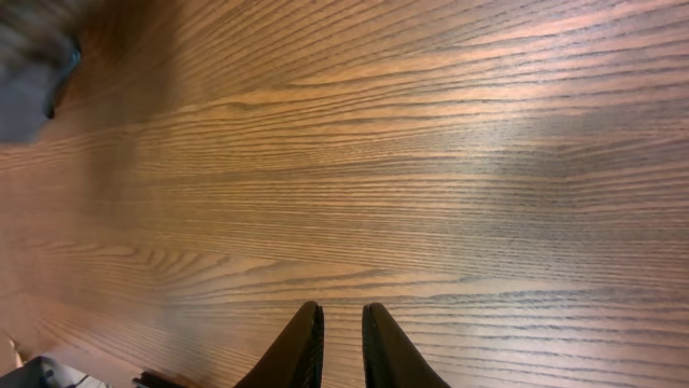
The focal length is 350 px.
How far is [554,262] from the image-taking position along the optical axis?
229 millimetres

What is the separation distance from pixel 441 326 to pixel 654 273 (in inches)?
5.54

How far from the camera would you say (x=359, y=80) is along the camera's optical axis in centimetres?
26.9

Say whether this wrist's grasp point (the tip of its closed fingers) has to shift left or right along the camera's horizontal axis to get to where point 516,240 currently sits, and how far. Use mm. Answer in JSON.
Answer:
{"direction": "right", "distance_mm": 120}

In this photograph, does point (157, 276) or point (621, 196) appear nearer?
point (621, 196)

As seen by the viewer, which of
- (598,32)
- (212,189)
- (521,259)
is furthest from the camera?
(212,189)

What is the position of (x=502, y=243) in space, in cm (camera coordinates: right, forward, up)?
(11.2, 24.3, -3.5)

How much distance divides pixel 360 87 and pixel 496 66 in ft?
0.320

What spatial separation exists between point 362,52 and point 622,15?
0.513ft

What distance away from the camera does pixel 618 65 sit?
193 millimetres

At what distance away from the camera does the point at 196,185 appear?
1.268 ft

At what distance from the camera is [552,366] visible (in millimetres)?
243

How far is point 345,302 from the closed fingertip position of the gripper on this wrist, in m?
0.235

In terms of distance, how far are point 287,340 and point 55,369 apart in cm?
94.9

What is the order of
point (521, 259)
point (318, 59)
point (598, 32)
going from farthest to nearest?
point (318, 59) > point (521, 259) > point (598, 32)

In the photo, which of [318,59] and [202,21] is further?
[202,21]

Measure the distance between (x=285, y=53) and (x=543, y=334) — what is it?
0.292 metres

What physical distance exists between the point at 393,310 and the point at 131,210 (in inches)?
14.51

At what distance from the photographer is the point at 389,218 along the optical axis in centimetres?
28.1

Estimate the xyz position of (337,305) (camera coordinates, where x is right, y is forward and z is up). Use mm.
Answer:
(-4, 326, -105)

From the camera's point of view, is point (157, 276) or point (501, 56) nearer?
point (501, 56)

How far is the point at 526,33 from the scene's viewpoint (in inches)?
8.28

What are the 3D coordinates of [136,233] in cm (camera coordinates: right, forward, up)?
(-27.6, 46.7, -5.5)

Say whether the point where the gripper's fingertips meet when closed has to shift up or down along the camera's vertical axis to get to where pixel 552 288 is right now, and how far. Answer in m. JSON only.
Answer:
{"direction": "down", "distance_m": 0.029}

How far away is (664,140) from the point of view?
190 millimetres

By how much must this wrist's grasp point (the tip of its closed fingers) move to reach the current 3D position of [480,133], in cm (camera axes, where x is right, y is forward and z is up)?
(9.4, 14.0, 7.5)

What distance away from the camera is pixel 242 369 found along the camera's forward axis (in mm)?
416
